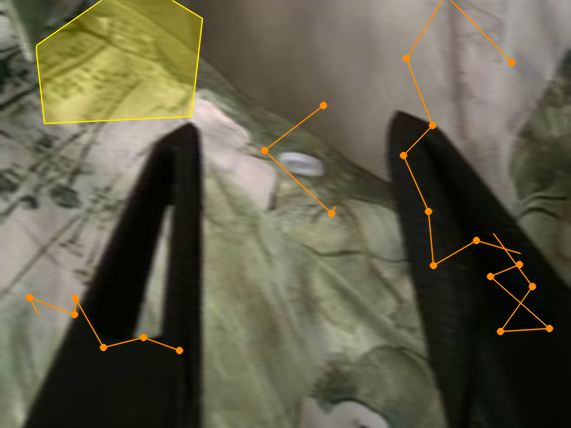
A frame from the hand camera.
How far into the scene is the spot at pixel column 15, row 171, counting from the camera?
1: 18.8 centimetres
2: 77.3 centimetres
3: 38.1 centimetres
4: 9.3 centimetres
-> 1
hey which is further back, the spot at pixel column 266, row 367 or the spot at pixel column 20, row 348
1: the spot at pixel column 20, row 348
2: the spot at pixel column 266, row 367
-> 2
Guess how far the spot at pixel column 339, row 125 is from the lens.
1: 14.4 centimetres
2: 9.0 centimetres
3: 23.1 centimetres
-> 3
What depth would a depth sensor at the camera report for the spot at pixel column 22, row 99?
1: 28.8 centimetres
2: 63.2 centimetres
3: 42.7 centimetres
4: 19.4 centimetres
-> 4
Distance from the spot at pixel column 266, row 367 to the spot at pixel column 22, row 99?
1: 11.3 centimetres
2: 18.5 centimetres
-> 1
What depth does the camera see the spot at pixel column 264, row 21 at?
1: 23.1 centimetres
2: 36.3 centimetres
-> 1
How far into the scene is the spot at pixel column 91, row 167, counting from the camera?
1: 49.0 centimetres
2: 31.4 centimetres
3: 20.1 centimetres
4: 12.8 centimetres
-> 3
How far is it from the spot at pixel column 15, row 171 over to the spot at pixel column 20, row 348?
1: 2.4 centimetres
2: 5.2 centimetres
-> 2
